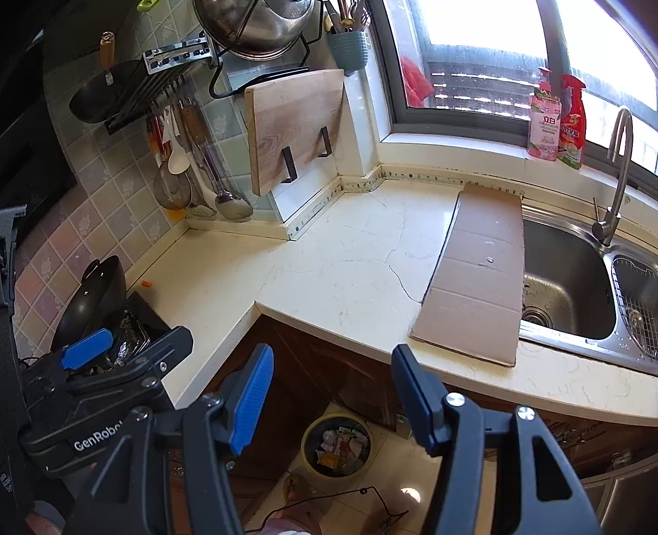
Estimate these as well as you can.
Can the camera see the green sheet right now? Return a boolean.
False
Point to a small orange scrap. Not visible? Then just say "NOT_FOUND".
x=146, y=283
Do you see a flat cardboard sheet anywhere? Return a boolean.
True
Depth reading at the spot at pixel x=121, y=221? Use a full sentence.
Along the camera's viewing axis, the spot at pixel x=121, y=221 is 640 mm out.
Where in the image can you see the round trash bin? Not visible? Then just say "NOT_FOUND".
x=306, y=448
